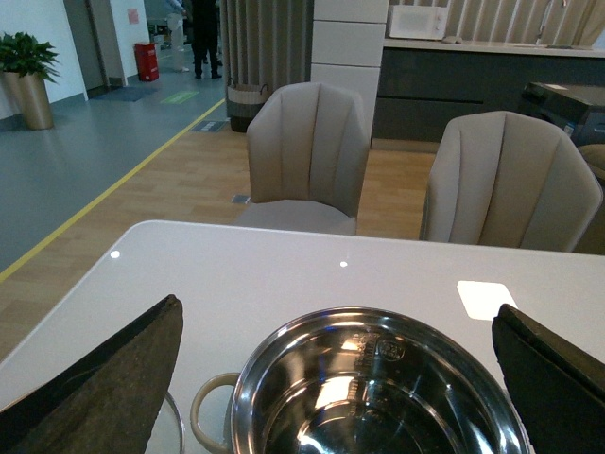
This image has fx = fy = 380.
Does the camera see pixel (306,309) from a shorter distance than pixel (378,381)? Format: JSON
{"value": false}
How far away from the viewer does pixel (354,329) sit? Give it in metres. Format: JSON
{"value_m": 0.399}
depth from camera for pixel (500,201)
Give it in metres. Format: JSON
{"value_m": 1.156}
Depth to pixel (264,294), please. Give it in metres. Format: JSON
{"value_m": 0.646}
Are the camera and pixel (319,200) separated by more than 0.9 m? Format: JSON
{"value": true}
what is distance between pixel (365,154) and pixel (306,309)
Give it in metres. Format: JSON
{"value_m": 0.864}
